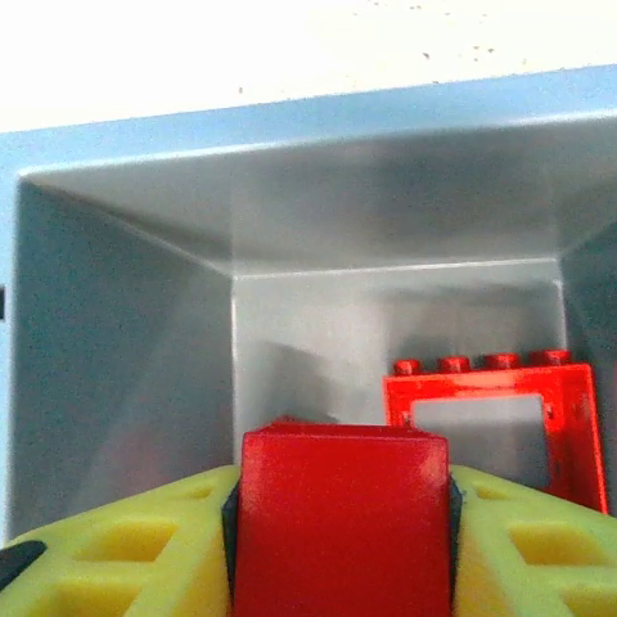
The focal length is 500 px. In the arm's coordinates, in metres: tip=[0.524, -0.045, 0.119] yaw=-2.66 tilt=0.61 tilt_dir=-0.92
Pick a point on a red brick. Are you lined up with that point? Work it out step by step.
Red brick: at (342, 494)
Spot straight below the gripper: (342, 491)
Offset right in the picture ≈ 0.001 m
Offset up in the picture ≈ 0.003 m
Picture right, in the arm's axes = (cos(yaw), sin(yaw)) = (cos(-2.66), sin(-2.66)) = (-0.886, -0.463)
Picture up, in the arm's axes = (-sin(yaw), cos(yaw)) = (0.463, -0.886)
Move = offset right × picture right + offset up × picture up = 0.001 × (-0.886, -0.463) + 0.003 × (0.463, -0.886) = (0.001, -0.003) m
New position = tip + move = (0.524, -0.045) + (0.001, -0.003) = (0.525, -0.048) m
Length of the move = √(0.001² + (-0.003)²) = 0.003 m
Lined up (within 0.02 m)? 0.003 < 0.02, so yes
